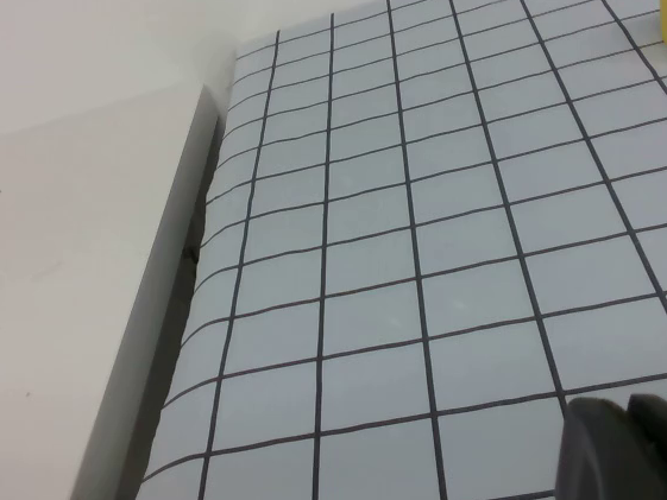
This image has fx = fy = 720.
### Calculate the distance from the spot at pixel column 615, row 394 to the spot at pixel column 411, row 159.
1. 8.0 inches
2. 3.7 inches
1

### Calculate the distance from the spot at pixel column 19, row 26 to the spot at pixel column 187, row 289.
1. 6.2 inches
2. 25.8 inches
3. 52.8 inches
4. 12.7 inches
4

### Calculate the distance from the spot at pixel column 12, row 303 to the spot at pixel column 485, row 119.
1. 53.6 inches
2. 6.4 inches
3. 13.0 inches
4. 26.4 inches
3

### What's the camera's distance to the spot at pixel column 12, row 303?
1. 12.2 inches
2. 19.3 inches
2

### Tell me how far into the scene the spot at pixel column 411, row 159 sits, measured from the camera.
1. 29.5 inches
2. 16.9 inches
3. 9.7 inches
2

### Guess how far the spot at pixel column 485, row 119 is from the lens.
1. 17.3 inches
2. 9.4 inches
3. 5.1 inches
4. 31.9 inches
1

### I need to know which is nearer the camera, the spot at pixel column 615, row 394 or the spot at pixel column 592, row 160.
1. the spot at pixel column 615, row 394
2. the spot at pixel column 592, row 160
1

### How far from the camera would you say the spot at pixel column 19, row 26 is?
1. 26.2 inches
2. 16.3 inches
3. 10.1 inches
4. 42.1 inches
1

